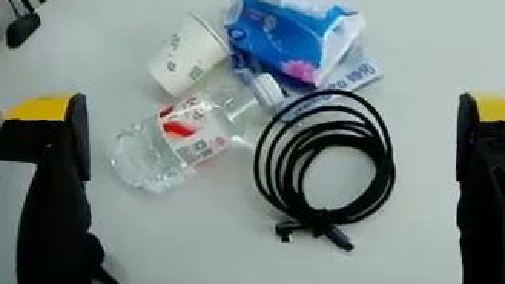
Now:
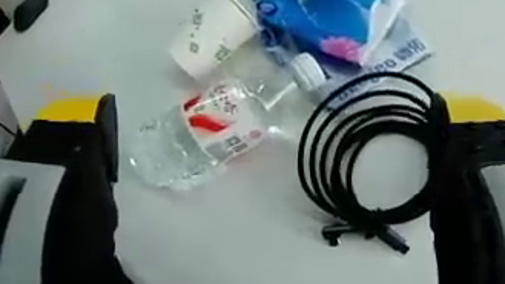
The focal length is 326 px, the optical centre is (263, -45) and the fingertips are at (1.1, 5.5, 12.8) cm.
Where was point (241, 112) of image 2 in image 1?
[208, 121]
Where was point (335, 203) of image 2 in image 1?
[287, 203]
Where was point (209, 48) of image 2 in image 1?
[184, 68]
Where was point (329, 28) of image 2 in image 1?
[290, 53]
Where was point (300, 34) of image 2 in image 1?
[264, 58]
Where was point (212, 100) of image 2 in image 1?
[184, 111]
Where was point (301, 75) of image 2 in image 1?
[261, 92]
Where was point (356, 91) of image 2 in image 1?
[309, 106]
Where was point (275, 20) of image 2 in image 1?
[243, 45]
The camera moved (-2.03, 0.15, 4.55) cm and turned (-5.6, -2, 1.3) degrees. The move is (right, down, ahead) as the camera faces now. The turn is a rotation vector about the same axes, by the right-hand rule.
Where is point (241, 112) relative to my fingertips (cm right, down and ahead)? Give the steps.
Match in image 1: (208, 121)
Lens distortion: too large to triangulate
Depth by eye ~ 22.2 cm
Right of the camera ~ -1.6 cm
Down from the camera ~ 11.8 cm
From the fingertips = (right, down, depth) - fingertips = (-1.6, 11.8, 22.2) - (1.1, 5.5, 12.8) = (-2.7, 6.3, 9.4) cm
Between the fingers? no
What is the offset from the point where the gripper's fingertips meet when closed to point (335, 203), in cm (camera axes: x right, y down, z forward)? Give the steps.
Match in image 1: (287, 203)
Lens distortion: large, but it has little effect on this depth
Without the rotation = (287, 203) rotated by (5.6, 2, -1.3) degrees = (301, 156)
Disparity in y = 156 - 203 = -47 px
Pixels from centre = 156 - (-45) = 201 px
Depth = (focal length * move down - pixels from centre * move ahead) / disparity = (326 * 0.15 - 201 * 4.55) / (-47) = (48.9 - 914.55) / (-47) = -865.65 / (-47) = 18.4 cm
Right of the camera ~ 5.3 cm
Down from the camera ~ 18.3 cm
From the fingertips = (right, down, depth) - fingertips = (5.3, 18.3, 18.4) - (1.1, 5.5, 12.8) = (4.2, 12.8, 5.6) cm
Between the fingers? no
